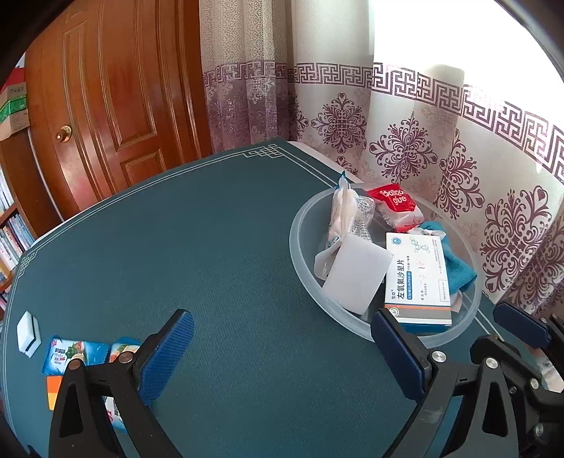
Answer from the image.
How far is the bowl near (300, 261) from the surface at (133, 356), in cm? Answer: Approx. 14.9 centimeters
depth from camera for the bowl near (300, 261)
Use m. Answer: Approx. 0.189 meters
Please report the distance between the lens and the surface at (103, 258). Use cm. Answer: Approx. 23.7 centimeters
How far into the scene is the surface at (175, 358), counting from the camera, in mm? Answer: Approx. 82 millimeters
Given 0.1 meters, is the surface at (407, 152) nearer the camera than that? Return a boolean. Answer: False
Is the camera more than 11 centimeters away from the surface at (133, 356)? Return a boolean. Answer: False
